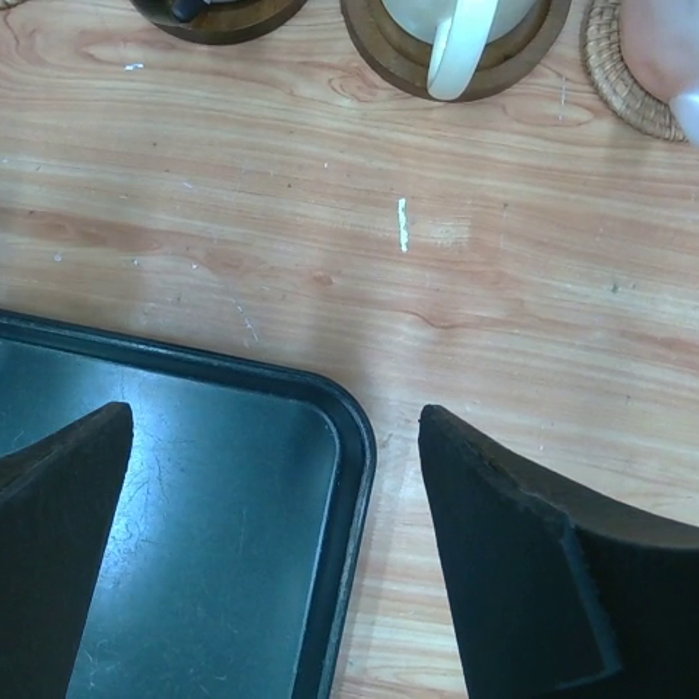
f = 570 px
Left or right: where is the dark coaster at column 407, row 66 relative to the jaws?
right
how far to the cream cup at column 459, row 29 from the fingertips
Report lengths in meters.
approximately 0.153 m
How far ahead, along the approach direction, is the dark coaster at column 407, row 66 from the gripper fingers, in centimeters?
approximately 19.4 cm
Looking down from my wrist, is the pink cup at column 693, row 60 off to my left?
no
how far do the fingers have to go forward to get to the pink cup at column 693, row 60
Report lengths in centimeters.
approximately 15.5 cm
